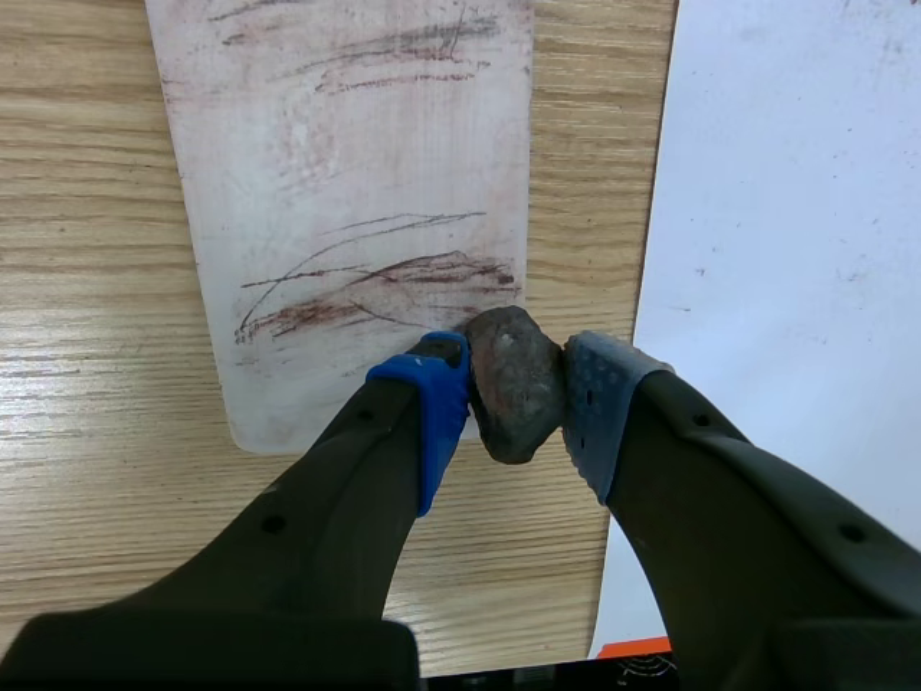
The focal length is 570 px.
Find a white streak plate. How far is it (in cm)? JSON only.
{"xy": [347, 189], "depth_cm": 9.5}
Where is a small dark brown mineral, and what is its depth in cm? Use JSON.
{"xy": [511, 380], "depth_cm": 11.7}
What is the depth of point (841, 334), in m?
0.14
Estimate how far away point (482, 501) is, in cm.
14.4
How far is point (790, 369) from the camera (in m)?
0.14
